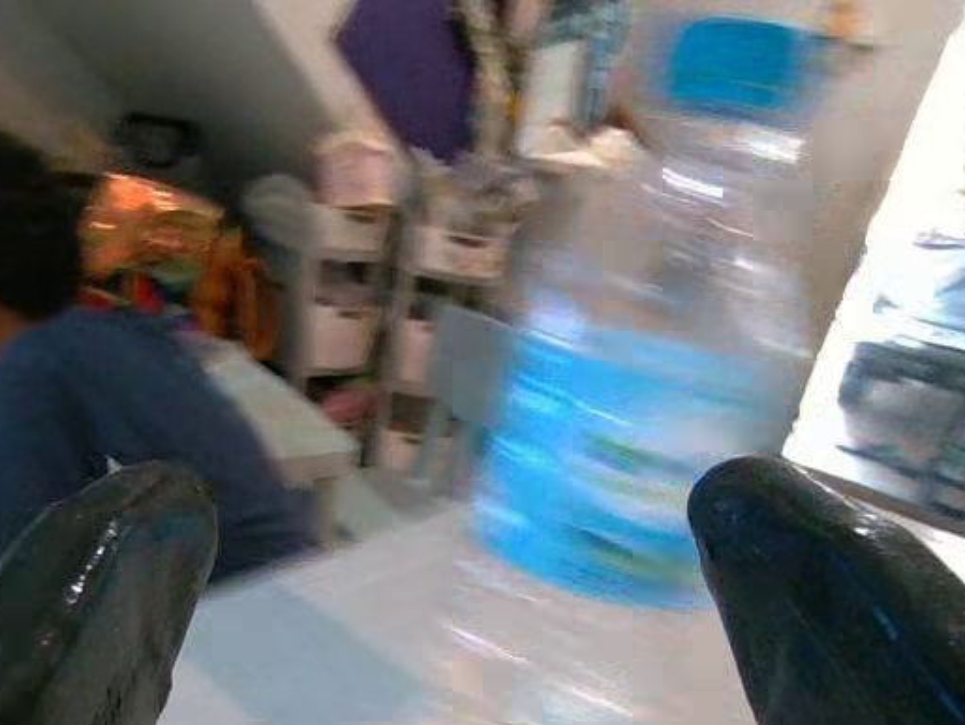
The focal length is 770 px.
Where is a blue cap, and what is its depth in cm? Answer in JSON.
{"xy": [733, 66], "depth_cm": 15.2}
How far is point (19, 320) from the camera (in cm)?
74.7
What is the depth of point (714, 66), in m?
0.153
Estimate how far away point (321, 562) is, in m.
0.340
